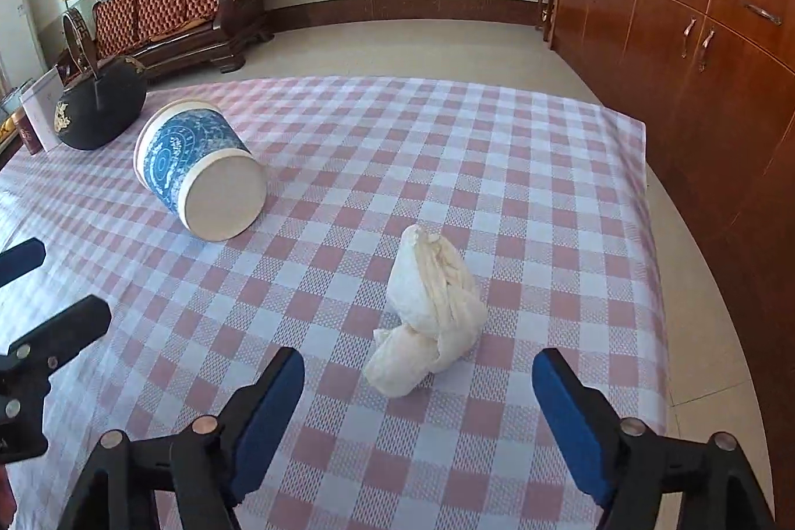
<question>Which direction would be a mistaken instruction for sliding from the blue-and-white paper cup over to the white tissue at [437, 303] in this image, left or right?</question>
<answer>left</answer>
<question>If you rotated this photo by 180 degrees, would the blue-and-white paper cup be the lower of the two, compared with the white tissue?</question>
<answer>yes</answer>
<question>If the blue-and-white paper cup must end up exactly halfway across the photo, which way does it travel, right or left?</question>
<answer>right</answer>
<question>A scanner reads this picture one horizontal line at a time, beginning with the bottom line. Which of the white tissue or the blue-and-white paper cup does it reach first?</question>
<answer>the white tissue</answer>
